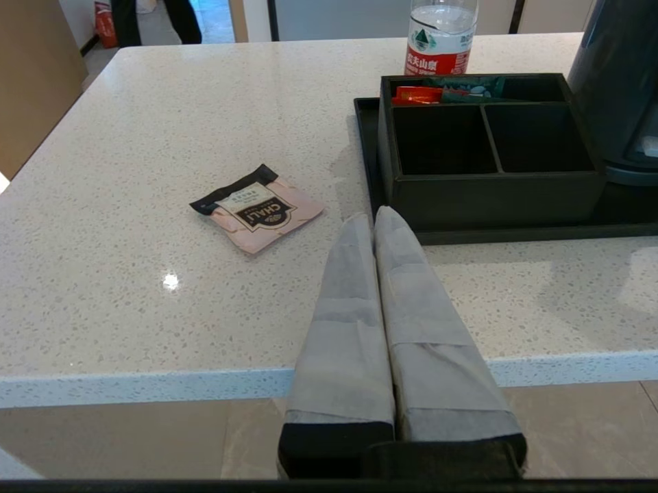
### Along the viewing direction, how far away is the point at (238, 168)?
Seen from the camera, the point at (238, 168) lies at a depth of 456mm.

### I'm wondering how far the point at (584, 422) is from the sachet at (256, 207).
As the crow flies, the sachet at (256, 207) to the point at (584, 422) is 1075mm.

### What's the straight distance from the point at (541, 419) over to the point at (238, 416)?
A string stretched from the point at (541, 419) to the point at (238, 416) would measure 748mm.

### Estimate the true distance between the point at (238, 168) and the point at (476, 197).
The 3D distance between the point at (238, 168) and the point at (476, 197) comes to 246mm.

